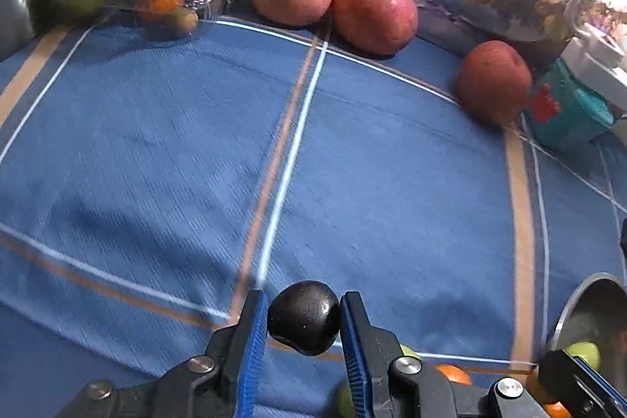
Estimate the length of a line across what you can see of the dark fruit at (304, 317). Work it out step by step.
Actual size ≈ 2.7 cm
Edges: (290, 347), (322, 283)
Size in pixels = √((322 - 290)² + (347 - 283)²) = 72 px
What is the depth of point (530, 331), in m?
0.213
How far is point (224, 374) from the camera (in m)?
0.074
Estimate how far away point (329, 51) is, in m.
0.270
